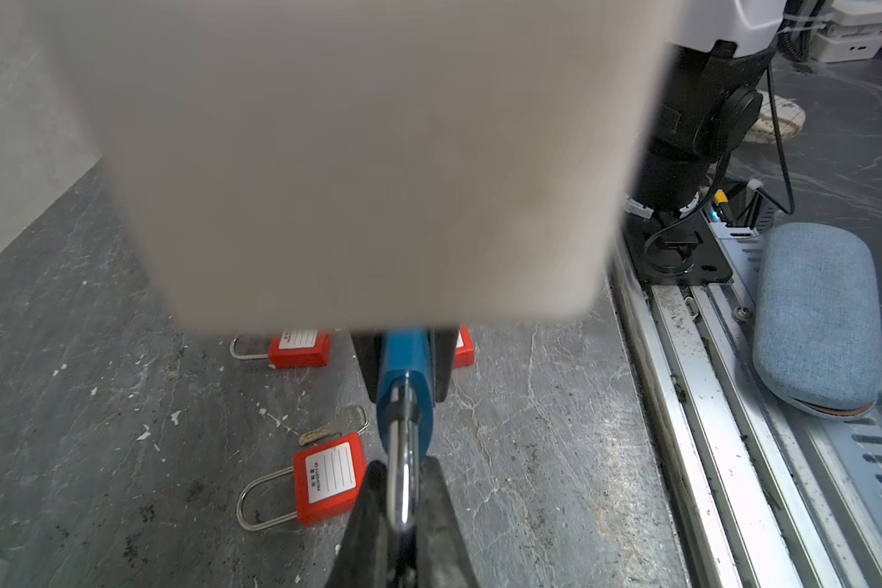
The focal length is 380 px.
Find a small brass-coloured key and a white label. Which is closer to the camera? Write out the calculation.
Small brass-coloured key: pixel (349, 422), depth ≈ 28.8 cm
White label: pixel (330, 469), depth ≈ 25.0 cm
Depths: 25.0 < 28.8
Closer to the camera: white label
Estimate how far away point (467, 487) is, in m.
0.250
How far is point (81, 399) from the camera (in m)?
0.330
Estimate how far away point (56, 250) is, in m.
0.471
